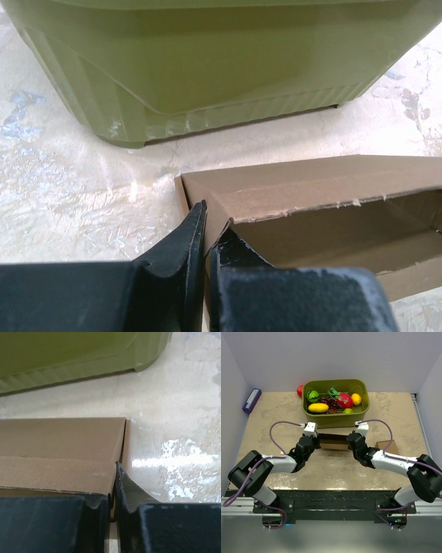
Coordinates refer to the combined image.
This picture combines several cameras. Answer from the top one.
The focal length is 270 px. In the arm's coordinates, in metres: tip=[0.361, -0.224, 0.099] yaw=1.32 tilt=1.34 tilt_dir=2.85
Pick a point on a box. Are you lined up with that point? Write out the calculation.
Box: pixel (208, 62)
Going straight down, the gripper lands at: (195, 247)
Gap right in the image ≈ -0.008 m, ignoring height (the point only appears right of the landing spot because of the viewpoint)
Gap up in the image ≈ 0.090 m
Image right, in the arm's axes = (cos(yaw), sin(yaw)) = (cos(1.32), sin(1.32)) = (0.248, 0.969)
Image up, in the arm's axes = (-sin(yaw), cos(yaw)) = (-0.969, 0.248)
Move = gap right × image right + gap up × image up = -0.008 × (0.248, 0.969) + 0.090 × (-0.969, 0.248) = (-0.089, 0.015) m
New position = tip + move = (0.361, -0.224) + (-0.089, 0.015) = (0.272, -0.209) m
Distance to move = √((-0.089)² + 0.015²) = 0.090 m
Lined up (within 0.02 m)? 0.090 ≥ 0.02, so no
